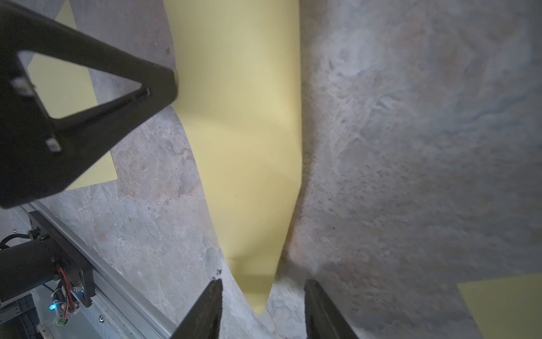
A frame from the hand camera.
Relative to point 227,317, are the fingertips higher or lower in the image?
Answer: higher
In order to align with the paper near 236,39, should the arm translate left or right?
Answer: left
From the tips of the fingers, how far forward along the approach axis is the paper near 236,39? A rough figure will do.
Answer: 5 cm
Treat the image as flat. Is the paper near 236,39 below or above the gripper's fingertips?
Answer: above
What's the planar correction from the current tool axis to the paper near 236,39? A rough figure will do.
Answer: left 1 cm, then up 10 cm
